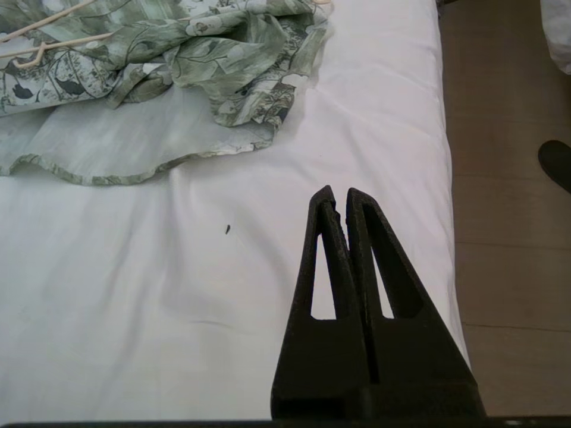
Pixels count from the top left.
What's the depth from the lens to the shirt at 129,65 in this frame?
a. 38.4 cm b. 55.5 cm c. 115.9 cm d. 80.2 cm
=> a
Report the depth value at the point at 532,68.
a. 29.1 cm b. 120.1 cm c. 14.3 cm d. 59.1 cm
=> b
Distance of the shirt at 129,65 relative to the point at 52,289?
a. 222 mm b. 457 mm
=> a
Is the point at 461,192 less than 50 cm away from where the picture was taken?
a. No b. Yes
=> a
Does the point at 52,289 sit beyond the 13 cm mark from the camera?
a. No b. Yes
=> b
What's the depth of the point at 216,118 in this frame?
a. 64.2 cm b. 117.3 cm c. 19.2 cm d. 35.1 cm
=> d
